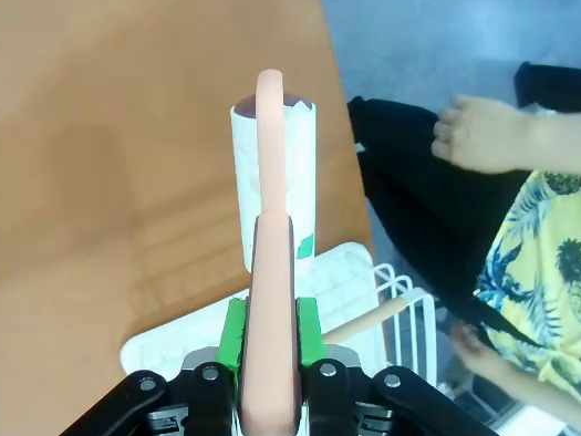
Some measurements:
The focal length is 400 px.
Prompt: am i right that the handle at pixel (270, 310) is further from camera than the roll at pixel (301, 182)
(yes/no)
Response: No

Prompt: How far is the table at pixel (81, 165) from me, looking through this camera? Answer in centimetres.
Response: 33.2 centimetres

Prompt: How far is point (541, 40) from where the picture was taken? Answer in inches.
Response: 63.8 inches

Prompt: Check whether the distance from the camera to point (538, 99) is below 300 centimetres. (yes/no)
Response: Yes

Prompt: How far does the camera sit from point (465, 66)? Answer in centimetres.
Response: 147.7 centimetres

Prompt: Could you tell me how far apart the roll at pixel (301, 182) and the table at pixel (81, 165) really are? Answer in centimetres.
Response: 24.3 centimetres

